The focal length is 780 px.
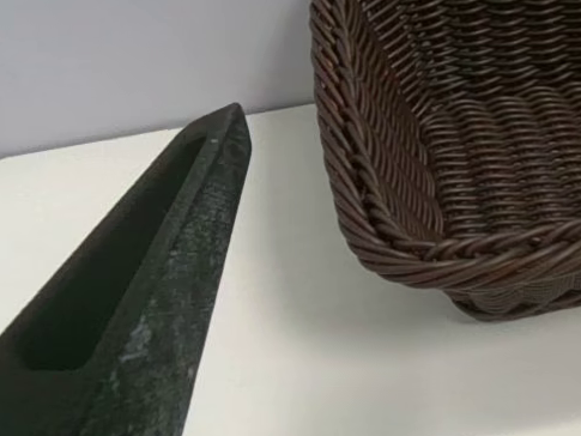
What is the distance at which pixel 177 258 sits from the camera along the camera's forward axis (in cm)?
9.5

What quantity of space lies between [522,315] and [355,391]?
0.078 metres

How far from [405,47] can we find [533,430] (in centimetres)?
19.2

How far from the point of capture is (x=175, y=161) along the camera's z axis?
107 millimetres

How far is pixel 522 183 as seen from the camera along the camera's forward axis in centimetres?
36.1

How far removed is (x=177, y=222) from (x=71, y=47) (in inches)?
13.87

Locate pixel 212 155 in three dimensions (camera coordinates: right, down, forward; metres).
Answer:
(-0.010, -0.009, 0.109)

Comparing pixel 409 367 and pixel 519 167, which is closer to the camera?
pixel 409 367

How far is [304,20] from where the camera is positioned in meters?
0.406

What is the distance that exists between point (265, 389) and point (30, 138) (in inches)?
8.61

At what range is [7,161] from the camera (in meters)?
0.481

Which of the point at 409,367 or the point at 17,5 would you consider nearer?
the point at 409,367

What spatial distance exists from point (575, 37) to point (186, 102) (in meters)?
0.218

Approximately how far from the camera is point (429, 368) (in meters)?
0.331

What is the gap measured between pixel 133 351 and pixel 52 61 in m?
0.375

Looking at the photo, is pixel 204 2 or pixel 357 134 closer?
pixel 357 134

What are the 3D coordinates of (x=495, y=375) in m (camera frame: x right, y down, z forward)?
(0.086, 0.066, 0.320)

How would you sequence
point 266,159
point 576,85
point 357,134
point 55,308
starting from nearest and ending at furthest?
point 55,308, point 357,134, point 576,85, point 266,159

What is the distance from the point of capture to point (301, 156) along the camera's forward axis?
16.78 inches

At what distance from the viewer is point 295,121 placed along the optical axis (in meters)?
0.443

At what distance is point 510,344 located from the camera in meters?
0.326

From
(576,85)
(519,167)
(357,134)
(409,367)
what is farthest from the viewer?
(576,85)

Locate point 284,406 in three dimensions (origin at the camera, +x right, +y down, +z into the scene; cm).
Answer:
(0.0, 7.9, 34.1)
